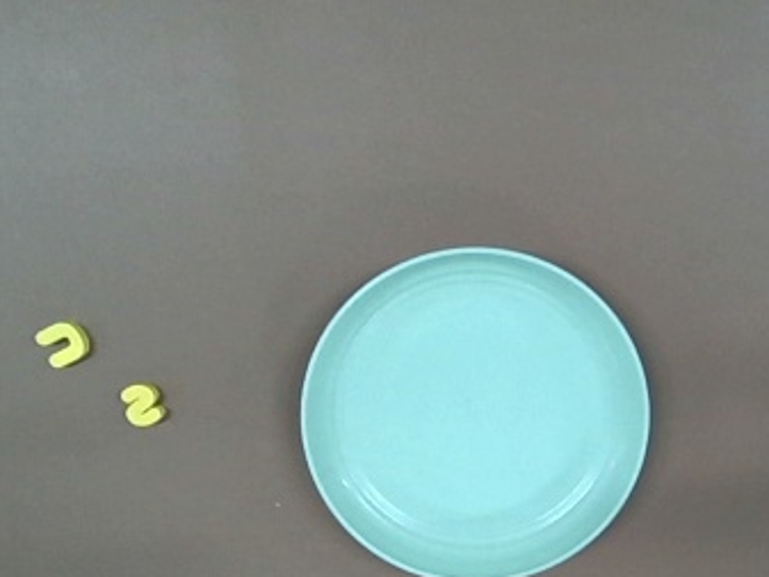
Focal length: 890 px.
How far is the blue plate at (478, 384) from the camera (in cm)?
50.8
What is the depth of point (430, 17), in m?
0.473
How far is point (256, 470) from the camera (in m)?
0.534
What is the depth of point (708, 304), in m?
0.514
